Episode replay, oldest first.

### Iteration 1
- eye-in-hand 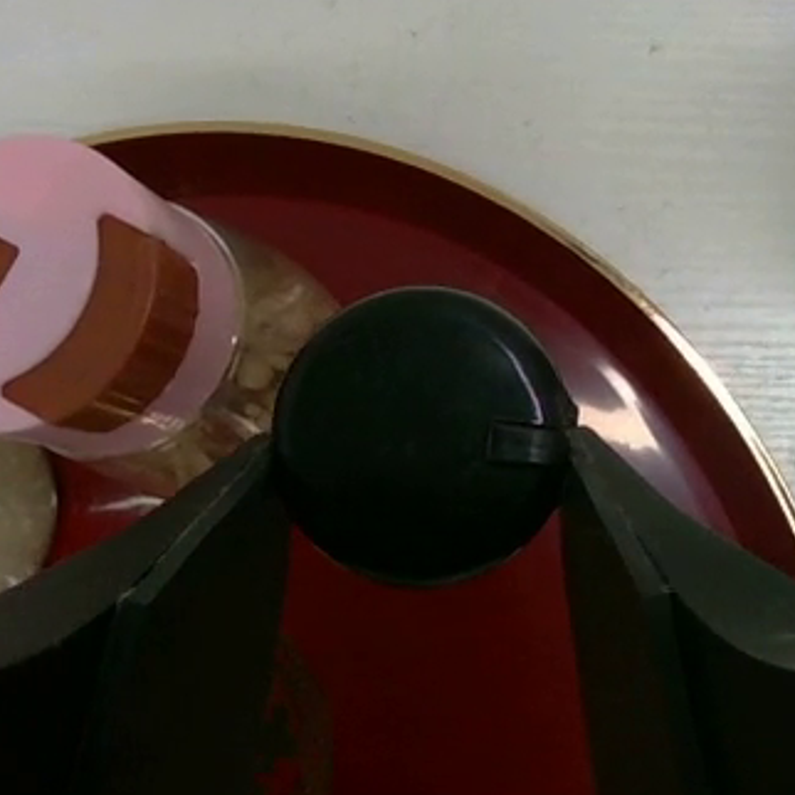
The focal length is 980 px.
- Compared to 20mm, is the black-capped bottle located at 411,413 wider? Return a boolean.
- true

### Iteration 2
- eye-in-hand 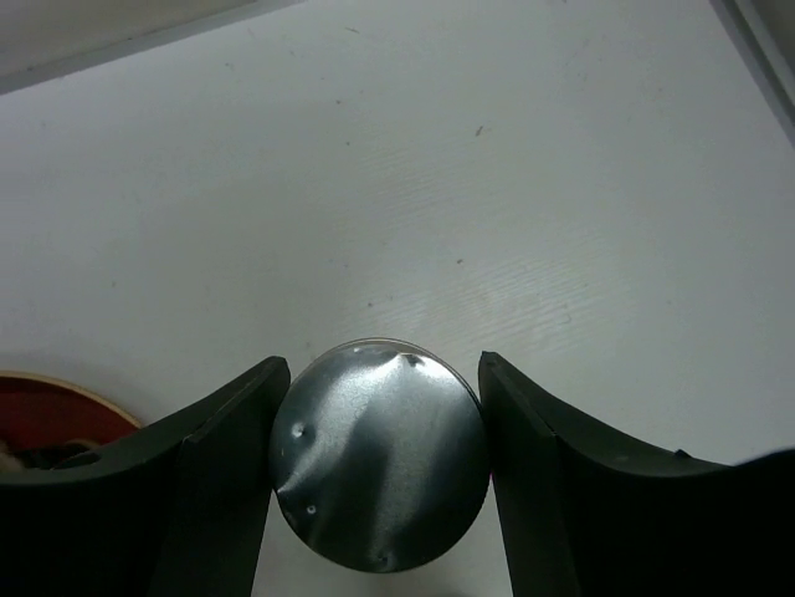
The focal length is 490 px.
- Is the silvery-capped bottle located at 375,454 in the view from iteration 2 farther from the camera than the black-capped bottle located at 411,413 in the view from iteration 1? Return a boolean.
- false
